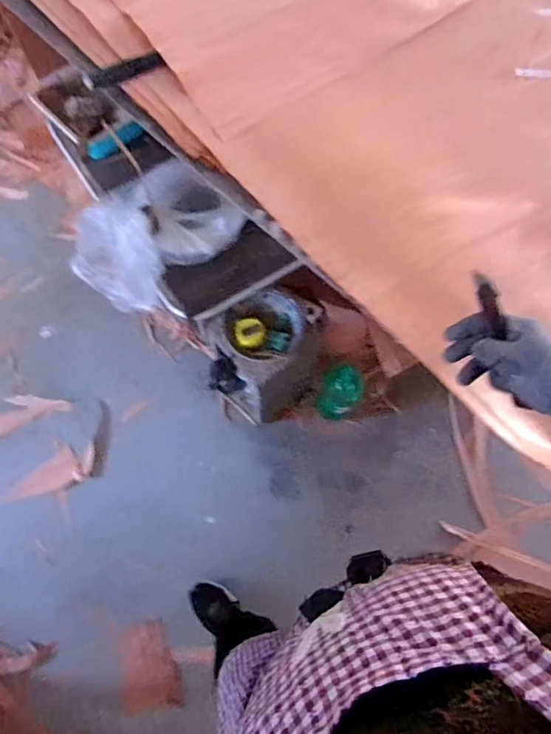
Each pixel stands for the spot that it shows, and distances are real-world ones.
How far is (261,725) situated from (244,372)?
793 millimetres

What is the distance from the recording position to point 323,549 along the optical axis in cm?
125.3

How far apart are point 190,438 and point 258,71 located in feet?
3.202

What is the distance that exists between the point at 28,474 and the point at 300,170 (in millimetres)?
1140

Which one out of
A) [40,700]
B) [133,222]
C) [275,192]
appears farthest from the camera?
[40,700]

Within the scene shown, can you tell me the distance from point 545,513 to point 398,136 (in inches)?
44.24

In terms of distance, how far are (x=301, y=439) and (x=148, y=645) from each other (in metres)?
0.640

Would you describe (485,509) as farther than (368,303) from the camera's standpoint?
Yes

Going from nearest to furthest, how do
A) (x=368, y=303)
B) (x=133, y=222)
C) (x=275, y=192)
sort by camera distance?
(x=368, y=303)
(x=275, y=192)
(x=133, y=222)

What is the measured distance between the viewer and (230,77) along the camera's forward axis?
719 millimetres

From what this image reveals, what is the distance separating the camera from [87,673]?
47.62 inches

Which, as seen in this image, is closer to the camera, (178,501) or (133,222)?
(133,222)

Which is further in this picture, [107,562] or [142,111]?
[107,562]

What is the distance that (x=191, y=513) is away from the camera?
134.9 centimetres

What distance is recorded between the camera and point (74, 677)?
119.6 cm

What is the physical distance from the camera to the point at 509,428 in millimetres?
539

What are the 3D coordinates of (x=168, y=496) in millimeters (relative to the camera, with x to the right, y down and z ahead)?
(-311, 378, 1367)

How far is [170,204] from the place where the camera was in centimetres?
79.0

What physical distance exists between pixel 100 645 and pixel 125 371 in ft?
2.441

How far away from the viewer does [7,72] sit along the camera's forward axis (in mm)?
1738

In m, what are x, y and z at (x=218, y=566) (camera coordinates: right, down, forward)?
(-0.158, 0.557, 1.309)

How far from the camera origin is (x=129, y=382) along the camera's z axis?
1.410 metres

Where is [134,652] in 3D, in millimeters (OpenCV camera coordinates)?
(-344, 697, 1146)
